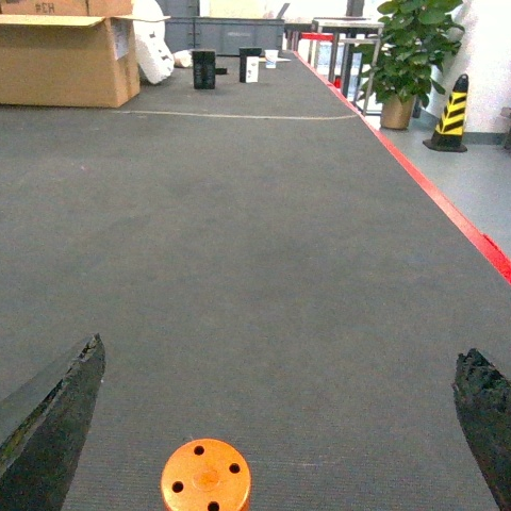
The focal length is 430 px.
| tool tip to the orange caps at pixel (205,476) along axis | 0.058 meters. |
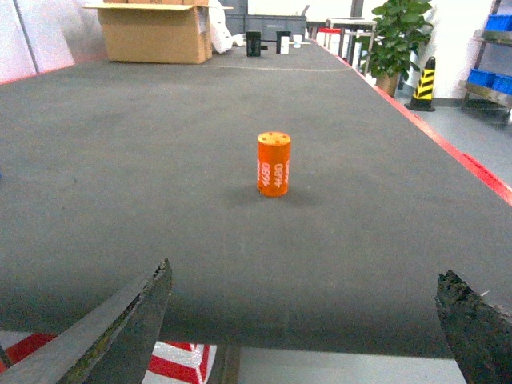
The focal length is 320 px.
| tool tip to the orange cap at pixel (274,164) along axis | 0.325 meters. |
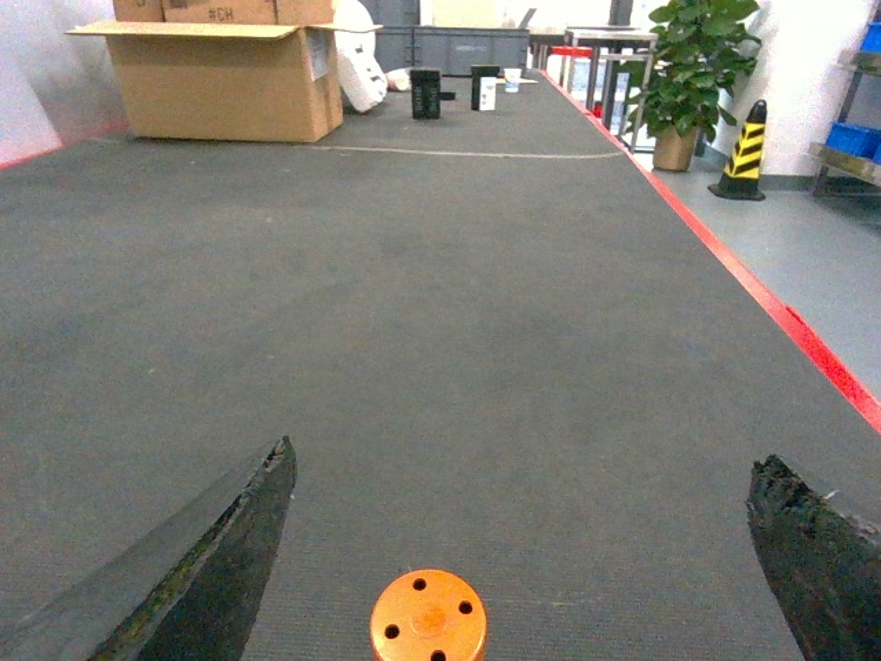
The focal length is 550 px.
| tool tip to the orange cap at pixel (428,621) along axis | 0.056 meters. |
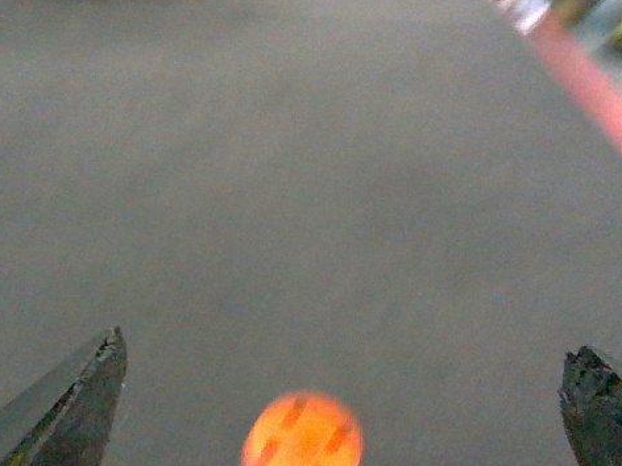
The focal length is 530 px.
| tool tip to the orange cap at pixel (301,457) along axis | 0.053 meters. |
